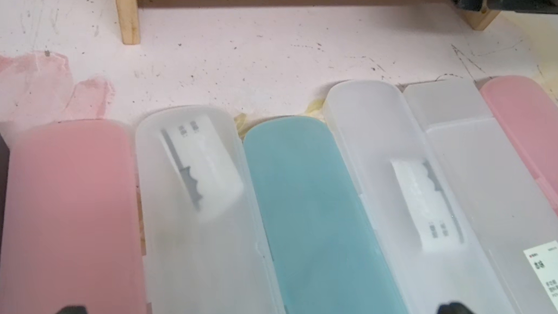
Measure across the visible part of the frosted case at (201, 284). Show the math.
Real span ≈ 7.6 cm
Edges: (148, 291), (275, 276)
Apparent span = √((275 − 148)² + (291 − 276)²) = 128 px
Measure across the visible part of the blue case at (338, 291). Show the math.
Real span ≈ 7.5 cm
Edges: (285, 307), (392, 277)
Apparent span = √((392 − 285)² + (307 − 277)²) = 111 px
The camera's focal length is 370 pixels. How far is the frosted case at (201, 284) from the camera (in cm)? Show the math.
Distance = focal length × real span ÷ apparent span = 370 × 7.6 ÷ 128 = 22.0 cm
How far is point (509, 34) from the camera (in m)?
0.440
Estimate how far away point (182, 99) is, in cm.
30.7
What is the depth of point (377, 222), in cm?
26.6
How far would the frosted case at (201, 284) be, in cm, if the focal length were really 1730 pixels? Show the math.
Distance = focal length × real span ÷ apparent span = 1730 × 7.6 ÷ 128 = 102.7 cm
